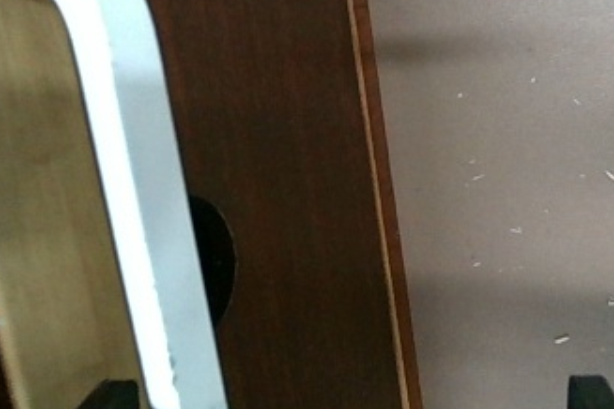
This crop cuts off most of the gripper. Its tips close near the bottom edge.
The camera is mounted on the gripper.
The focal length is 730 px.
What move do the gripper fingers need, in their own frame, to reach the white loop handle?
a. 1.4 inches to the left / 2.0 inches down / 1.3 inches back
b. 1.4 inches to the right / 2.0 inches up / 1.3 inches back
c. 1.4 inches to the left / 2.0 inches up / 1.3 inches back
d. 1.4 inches to the right / 2.0 inches down / 1.3 inches back
c. 1.4 inches to the left / 2.0 inches up / 1.3 inches back
